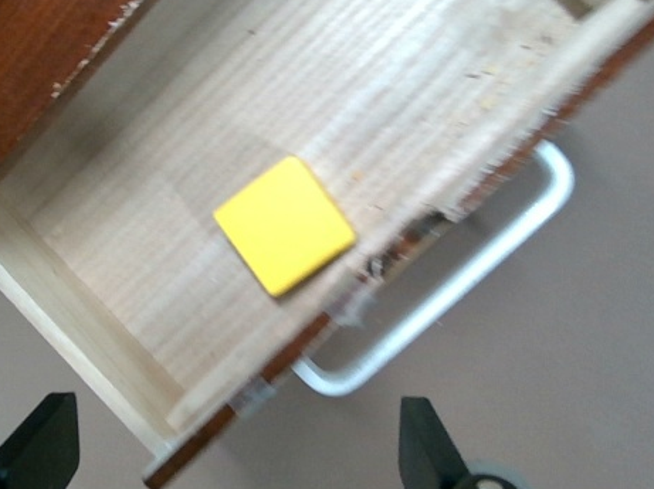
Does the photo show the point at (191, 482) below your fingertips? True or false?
True.

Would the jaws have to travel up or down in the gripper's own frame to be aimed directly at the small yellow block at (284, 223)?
Up.

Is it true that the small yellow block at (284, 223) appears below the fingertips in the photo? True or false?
False.

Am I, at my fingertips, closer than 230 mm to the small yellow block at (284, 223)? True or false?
True.

